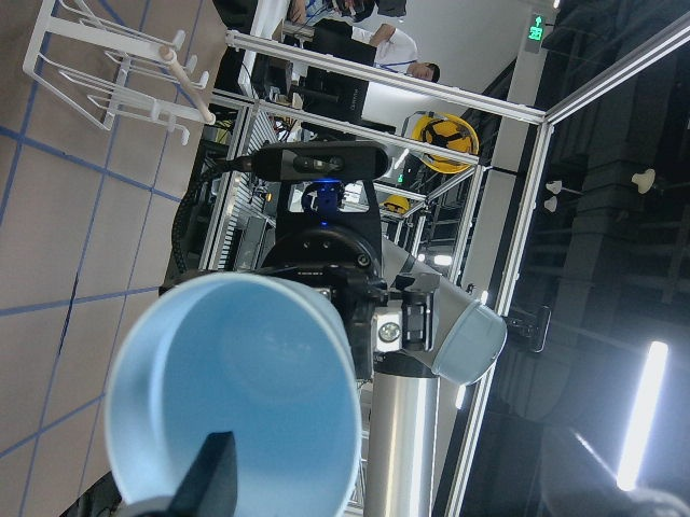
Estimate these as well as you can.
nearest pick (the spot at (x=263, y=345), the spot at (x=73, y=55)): The spot at (x=263, y=345)
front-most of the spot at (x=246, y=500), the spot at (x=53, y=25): The spot at (x=246, y=500)
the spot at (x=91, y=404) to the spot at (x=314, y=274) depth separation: 31.7 in
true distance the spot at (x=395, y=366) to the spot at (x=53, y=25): 23.7 in
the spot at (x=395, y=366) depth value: 21.2 in
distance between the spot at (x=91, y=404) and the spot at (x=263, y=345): 41.2 in
